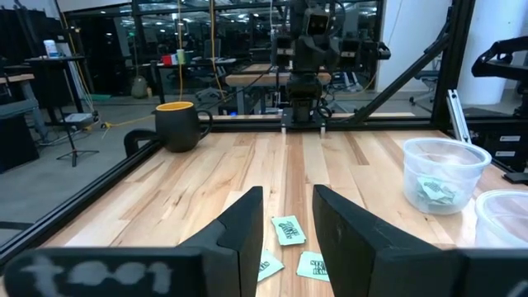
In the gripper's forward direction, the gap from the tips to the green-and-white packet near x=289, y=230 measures 206 mm.
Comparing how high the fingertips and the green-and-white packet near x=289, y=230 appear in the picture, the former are higher.
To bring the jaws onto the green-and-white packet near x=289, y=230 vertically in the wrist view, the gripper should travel 169 mm down.
